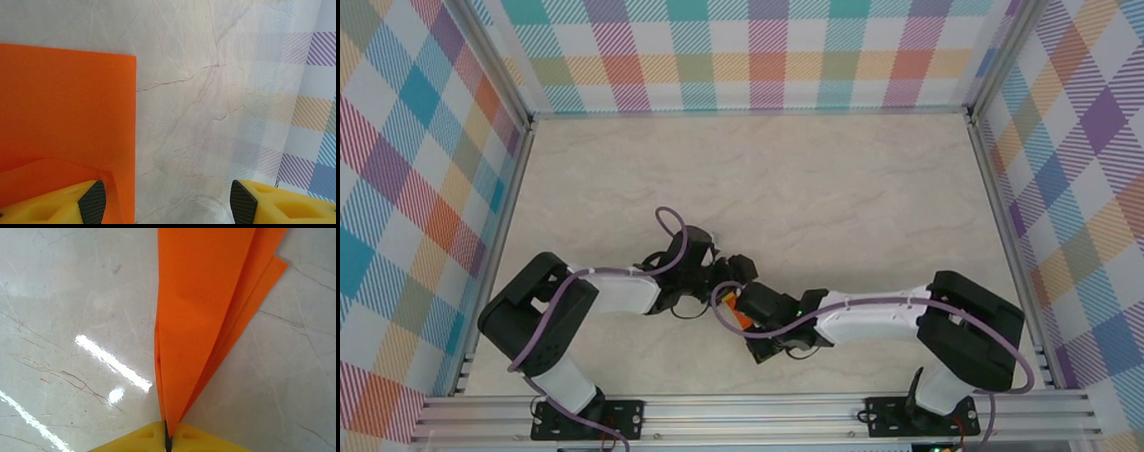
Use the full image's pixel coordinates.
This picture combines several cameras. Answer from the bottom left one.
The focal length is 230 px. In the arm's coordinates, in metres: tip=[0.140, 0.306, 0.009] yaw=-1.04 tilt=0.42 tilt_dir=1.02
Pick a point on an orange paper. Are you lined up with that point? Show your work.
Orange paper: pixel (209, 293)
Spot straight below the gripper: (169, 433)
Error right in the picture ~ 0.016 m
Error up in the picture ~ 0.055 m
Picture right, in the arm's axes = (cos(yaw), sin(yaw)) = (cos(-1.04), sin(-1.04)) = (0.506, -0.862)
Picture up, in the arm's axes = (-sin(yaw), cos(yaw)) = (0.862, 0.506)
Move = error right * picture right + error up * picture up = 0.016 * (0.506, -0.862) + 0.055 * (0.862, 0.506) = (0.056, 0.014) m
Goal = tip + move = (0.140, 0.306) + (0.056, 0.014) = (0.196, 0.320) m
Distance to move = sqrt(0.056**2 + 0.014**2) = 0.058 m
Lined up (within 0.02 m)? 0.058 >= 0.02, so no
